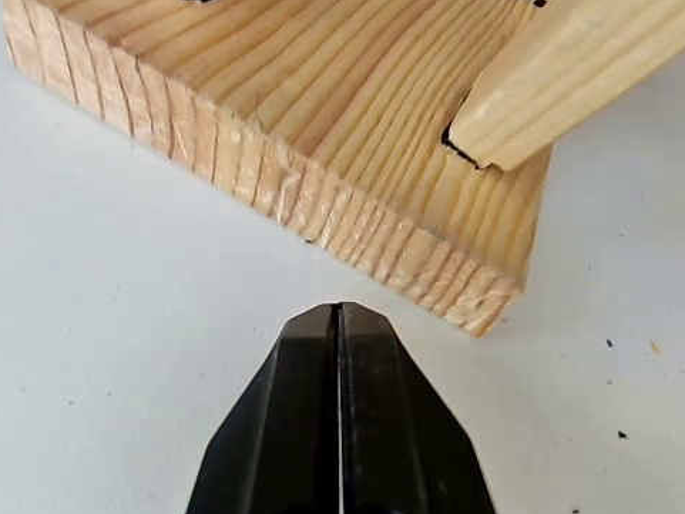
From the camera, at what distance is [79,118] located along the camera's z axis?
125 mm

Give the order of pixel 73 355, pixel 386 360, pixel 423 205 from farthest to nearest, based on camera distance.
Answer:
pixel 423 205 → pixel 73 355 → pixel 386 360

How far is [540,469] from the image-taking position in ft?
0.357

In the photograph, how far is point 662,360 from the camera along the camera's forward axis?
14.3 cm

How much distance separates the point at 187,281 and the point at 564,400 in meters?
0.110

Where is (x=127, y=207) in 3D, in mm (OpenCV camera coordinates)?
(-58, -13, 116)

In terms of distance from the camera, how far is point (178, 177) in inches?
4.91

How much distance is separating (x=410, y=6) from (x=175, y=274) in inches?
5.49

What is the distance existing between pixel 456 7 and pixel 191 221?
0.485 feet

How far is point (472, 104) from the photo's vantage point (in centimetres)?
13.0

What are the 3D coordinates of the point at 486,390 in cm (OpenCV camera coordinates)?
(3.9, 3.7, 11.8)

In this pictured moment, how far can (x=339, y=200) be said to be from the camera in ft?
0.375

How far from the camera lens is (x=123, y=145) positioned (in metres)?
0.125

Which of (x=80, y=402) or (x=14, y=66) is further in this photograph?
(x=14, y=66)

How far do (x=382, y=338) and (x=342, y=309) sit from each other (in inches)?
0.82

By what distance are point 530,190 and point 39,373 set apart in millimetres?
140

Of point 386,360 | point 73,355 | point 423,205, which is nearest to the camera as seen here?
point 386,360

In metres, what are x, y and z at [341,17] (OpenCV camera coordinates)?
(-0.001, -0.079, 0.150)

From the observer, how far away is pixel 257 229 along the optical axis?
0.122 metres

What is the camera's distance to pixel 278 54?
0.130 m

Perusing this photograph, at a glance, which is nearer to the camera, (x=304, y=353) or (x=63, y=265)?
(x=304, y=353)

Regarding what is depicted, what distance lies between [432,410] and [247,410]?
28mm

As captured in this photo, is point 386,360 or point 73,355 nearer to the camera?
point 386,360
